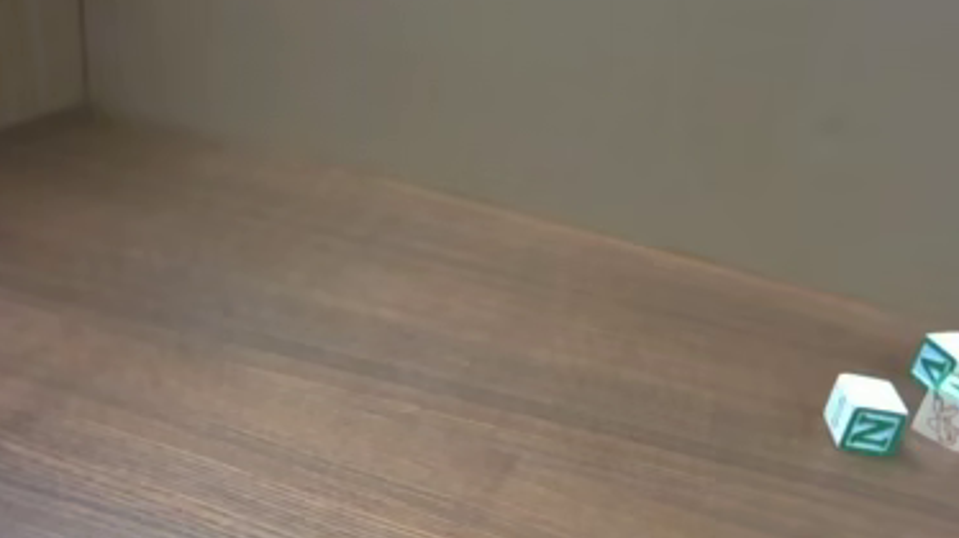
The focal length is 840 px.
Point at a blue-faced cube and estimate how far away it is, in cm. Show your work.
Position in the image: (867, 413)
Opposite edges: (826, 405), (903, 424)
Size in pixels = √((903 - 826)² + (424 - 405)²) = 79 px
Physical size ≈ 4.0 cm
Depth = focal length × physical size / size in pixels = 840 × 4.0 / 79 = 42.5 cm
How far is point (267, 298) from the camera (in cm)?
47.4
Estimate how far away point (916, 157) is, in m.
0.56
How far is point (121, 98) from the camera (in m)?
0.69
